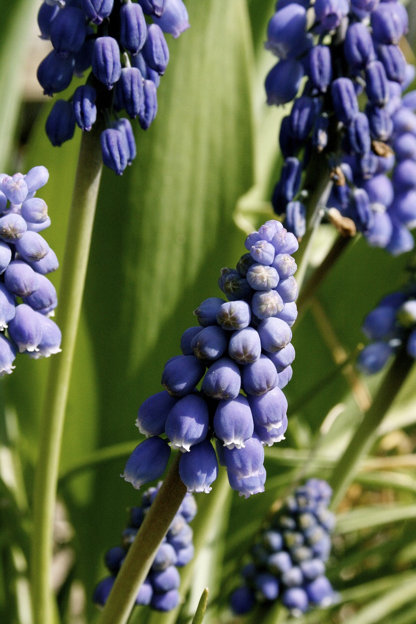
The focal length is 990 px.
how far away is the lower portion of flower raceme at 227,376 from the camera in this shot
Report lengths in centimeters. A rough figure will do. 12 cm
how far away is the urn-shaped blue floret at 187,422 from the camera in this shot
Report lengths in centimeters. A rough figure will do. 12 cm
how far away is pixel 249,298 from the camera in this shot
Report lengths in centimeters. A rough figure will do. 13 cm
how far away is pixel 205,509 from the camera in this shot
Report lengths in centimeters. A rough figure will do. 18 cm
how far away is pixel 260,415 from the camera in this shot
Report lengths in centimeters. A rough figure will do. 13 cm
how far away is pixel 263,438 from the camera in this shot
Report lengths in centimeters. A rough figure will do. 13 cm
